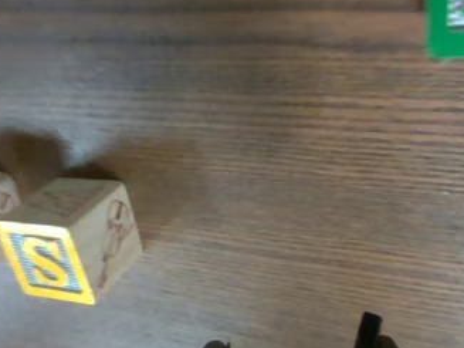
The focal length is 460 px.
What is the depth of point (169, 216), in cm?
16.1
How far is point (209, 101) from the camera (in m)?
0.134
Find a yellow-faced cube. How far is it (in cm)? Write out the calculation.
Pixel: (70, 242)
Edge pixels: (14, 270), (131, 215)
Span in the image = √((131 − 14)² + (270 − 215)²) = 129 px
Actual span ≈ 4.1 cm
Depth = focal length × actual span / span in the image = 460 × 4.1 / 129 = 14.6 cm
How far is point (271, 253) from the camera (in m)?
0.155
